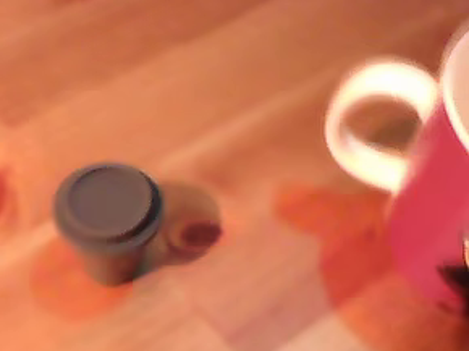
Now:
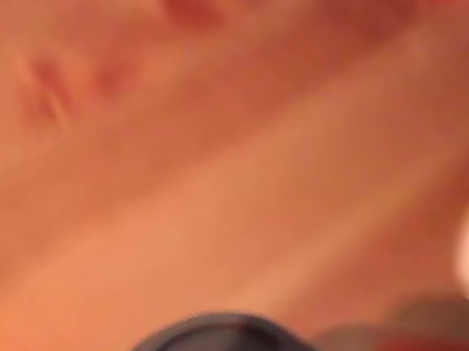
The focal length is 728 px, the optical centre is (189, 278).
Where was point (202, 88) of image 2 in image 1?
out of view
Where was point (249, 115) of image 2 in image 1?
[221, 14]
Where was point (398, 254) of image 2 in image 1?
[310, 127]
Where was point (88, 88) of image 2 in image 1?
out of view
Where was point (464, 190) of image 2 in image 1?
hidden
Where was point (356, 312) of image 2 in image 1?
[271, 164]
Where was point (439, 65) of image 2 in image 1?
out of view
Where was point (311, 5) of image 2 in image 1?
out of view
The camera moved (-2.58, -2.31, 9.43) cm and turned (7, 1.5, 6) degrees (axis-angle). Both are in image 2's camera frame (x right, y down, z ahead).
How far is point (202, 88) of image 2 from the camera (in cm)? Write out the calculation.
Match in image 1: out of view, so can't triangulate
Depth by eye ≈ 26.3 cm
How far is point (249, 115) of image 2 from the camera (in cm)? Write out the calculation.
Match in image 1: (221, 14)
Lens distortion: small
Without the rotation = (221, 14) rotated by (-7, -1.5, -6) degrees = (179, 110)
Shift in x = 179 - 249 = -70 px
Pixels from centre = 179 - 189 = -10 px
Depth = (focal length * move right - pixels from centre * move ahead) / shift = (728 * (-2.58) - (-10) * 9.43) / (-70) = (-1878.24 - (-94.3)) / (-70) = -1783.94 / (-70) = 25.5 cm
